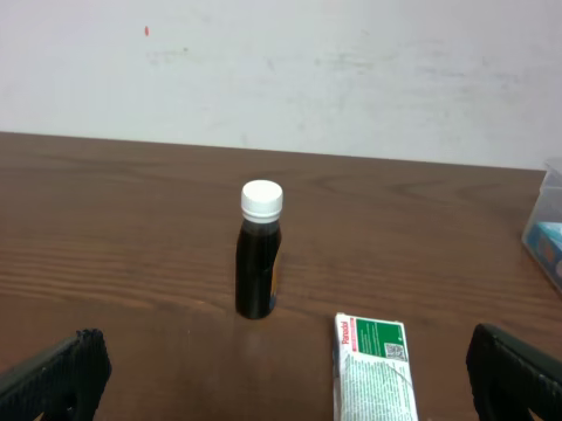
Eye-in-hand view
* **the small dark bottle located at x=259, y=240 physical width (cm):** 3
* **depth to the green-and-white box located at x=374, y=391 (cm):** 23
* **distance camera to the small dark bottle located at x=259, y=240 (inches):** 11
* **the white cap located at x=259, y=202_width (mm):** 28
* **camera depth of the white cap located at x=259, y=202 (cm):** 27
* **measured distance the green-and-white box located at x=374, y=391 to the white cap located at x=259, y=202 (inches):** 6
